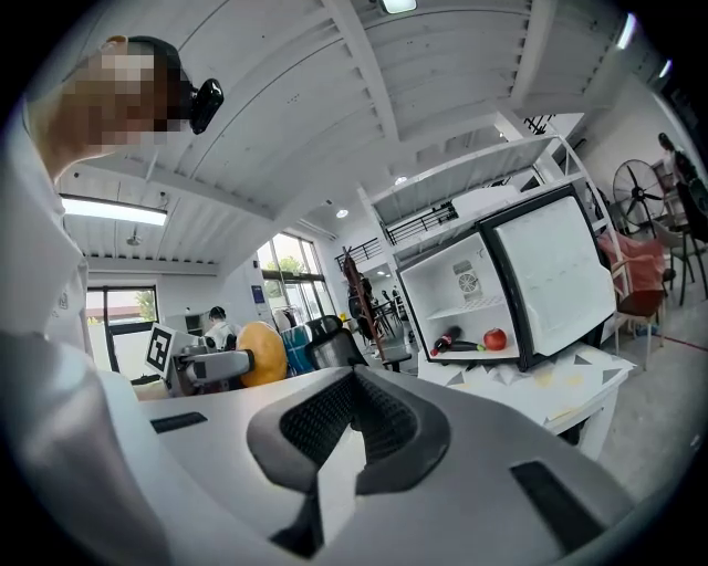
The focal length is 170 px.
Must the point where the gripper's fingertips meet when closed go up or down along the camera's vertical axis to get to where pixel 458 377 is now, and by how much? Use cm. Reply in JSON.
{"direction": "down", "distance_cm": 29.2}

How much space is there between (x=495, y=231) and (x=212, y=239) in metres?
3.229

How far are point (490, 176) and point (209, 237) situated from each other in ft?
12.070

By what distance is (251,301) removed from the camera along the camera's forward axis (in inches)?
133.29

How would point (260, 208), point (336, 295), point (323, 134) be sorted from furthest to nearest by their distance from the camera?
1. point (336, 295)
2. point (260, 208)
3. point (323, 134)

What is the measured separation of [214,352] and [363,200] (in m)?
1.255

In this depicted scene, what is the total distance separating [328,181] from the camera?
1893 mm

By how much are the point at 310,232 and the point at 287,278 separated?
89.91 inches

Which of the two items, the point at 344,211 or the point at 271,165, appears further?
the point at 344,211

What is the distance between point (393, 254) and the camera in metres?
1.107

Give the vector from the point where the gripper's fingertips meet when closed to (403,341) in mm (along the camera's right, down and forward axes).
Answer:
(886, 985, 2796)

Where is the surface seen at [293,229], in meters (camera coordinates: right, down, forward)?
(-2.171, -1.947, 5.574)

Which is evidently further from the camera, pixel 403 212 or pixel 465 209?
pixel 465 209

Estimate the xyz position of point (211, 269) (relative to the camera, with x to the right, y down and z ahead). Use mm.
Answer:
(-2801, -296, 2684)

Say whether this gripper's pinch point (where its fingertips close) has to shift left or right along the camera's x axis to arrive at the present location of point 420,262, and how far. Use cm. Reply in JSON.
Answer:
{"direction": "right", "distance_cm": 26.8}

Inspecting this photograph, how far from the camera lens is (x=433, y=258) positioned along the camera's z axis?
590 mm

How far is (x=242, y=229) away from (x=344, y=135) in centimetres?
200.2

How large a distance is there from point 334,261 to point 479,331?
6790mm

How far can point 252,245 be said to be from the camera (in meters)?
2.447

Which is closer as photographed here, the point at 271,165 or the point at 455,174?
the point at 455,174

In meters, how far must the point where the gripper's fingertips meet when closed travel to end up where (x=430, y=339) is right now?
0.721

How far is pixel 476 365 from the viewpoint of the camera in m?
0.518

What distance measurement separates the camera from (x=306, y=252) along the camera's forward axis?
6308 mm

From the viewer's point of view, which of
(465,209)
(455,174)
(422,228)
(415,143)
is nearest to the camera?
(455,174)

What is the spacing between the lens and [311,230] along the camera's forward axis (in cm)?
615.9

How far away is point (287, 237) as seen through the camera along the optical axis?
5601 millimetres

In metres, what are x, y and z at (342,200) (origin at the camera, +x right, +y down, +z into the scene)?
(-0.436, -2.888, 5.406)
